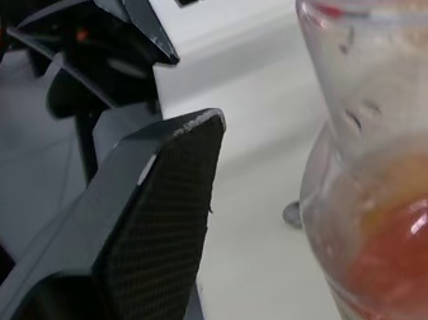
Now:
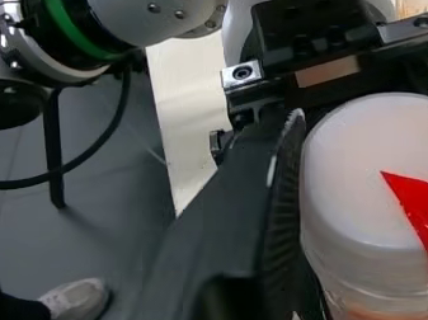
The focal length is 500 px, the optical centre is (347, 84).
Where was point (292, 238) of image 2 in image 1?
on the gripper
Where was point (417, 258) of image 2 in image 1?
moved
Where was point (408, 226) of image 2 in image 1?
moved
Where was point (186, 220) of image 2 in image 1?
on the gripper
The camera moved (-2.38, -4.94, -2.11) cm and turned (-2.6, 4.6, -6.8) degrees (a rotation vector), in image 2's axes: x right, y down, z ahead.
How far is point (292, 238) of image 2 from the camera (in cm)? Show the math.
In image 1: it moves with the camera, so can't triangulate
Estimated depth ≈ 7.8 cm
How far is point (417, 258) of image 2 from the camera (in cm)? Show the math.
In image 1: it moved, so can't triangulate
Estimated depth ≈ 7.9 cm
